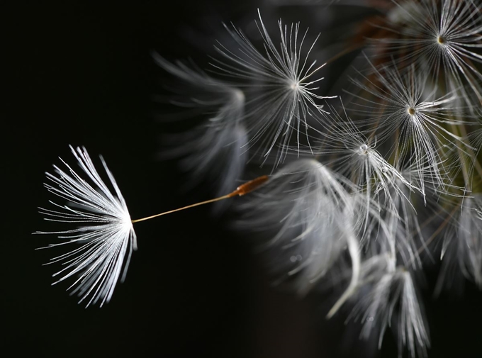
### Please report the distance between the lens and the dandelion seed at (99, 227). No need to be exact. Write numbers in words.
Five centimetres.

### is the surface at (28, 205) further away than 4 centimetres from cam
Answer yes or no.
Yes.

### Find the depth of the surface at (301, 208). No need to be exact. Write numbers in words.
Six centimetres.

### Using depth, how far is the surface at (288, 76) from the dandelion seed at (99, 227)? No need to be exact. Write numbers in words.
Two centimetres.

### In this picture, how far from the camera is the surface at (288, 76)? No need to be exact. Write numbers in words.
Five centimetres.

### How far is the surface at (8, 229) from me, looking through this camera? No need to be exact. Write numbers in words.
Six centimetres.

